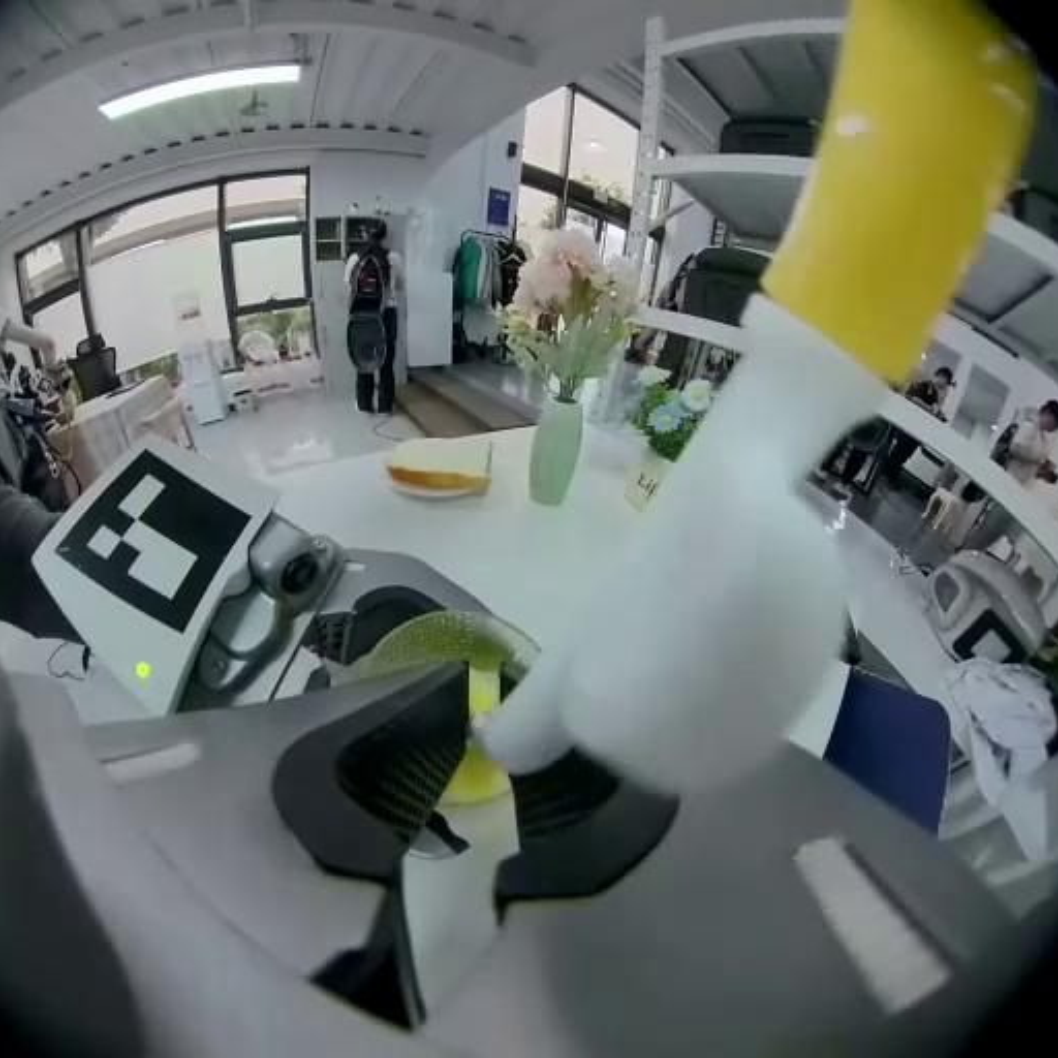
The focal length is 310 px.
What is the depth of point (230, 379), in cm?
254.7
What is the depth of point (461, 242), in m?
2.803
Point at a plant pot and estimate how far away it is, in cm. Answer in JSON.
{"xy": [558, 434], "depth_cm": 32.8}
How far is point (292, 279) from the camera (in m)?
2.582
